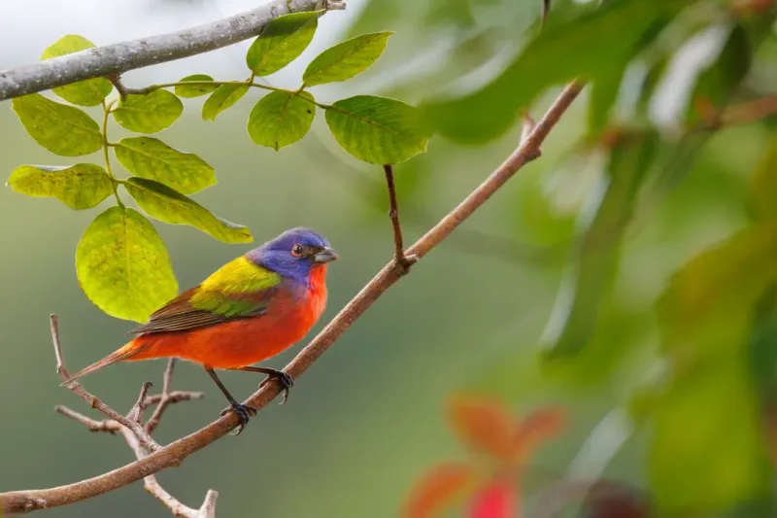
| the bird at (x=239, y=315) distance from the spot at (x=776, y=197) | 38.8 centimetres |
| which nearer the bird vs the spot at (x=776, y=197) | The spot at (x=776, y=197) |
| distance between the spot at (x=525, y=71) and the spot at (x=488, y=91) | 0.8 centimetres |
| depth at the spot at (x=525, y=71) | 24.4 centimetres |
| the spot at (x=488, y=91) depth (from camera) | 24.3 centimetres |
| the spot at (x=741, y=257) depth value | 25.1 centimetres |
